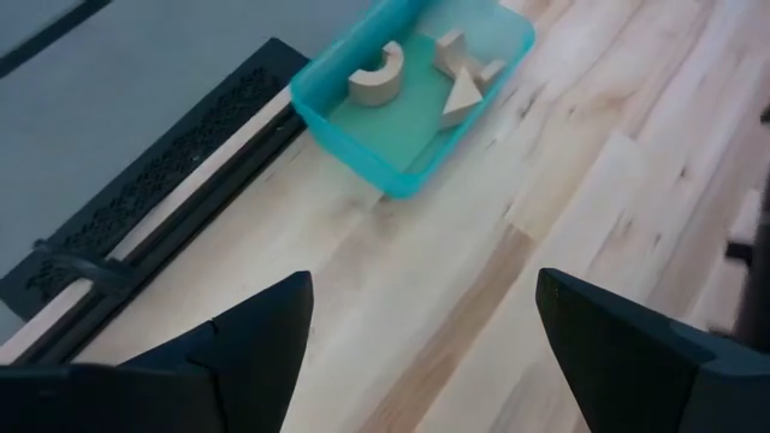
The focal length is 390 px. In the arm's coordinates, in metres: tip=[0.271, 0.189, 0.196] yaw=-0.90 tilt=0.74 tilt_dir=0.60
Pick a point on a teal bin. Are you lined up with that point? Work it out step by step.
Teal bin: at (386, 138)
Spot straight below the gripper: (386, 345)
Offset right in the image ≈ 0.000 m
Offset up in the image ≈ 0.179 m
Image right, in the arm's axes = (cos(yaw), sin(yaw)) = (cos(-0.90), sin(-0.90)) = (0.622, -0.783)
Image up, in the arm's axes = (-sin(yaw), cos(yaw)) = (0.783, 0.622)
Move = offset right · image right + offset up · image up = 0.000 · (0.622, -0.783) + 0.179 · (0.783, 0.622) = (0.140, 0.111) m
New position = tip + move = (0.271, 0.189) + (0.140, 0.111) = (0.411, 0.300) m
Distance to move = √(0.140² + 0.111²) = 0.179 m
Lined up (within 0.02 m)? 0.179 ≥ 0.02, so no
